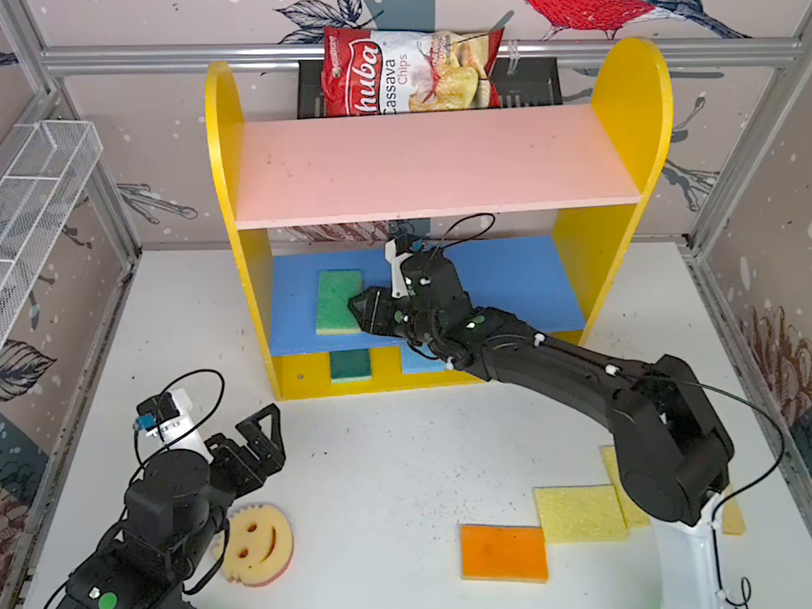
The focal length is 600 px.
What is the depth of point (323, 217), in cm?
70.3
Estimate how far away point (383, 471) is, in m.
0.92
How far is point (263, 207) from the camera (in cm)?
70.8
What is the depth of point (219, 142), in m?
0.63
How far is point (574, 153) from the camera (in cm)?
77.7
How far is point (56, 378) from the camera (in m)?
1.02
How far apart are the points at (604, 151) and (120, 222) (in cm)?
92.3
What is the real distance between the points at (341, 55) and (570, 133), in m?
0.35
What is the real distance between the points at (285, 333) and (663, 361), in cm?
54.5
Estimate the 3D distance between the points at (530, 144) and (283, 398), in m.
0.56
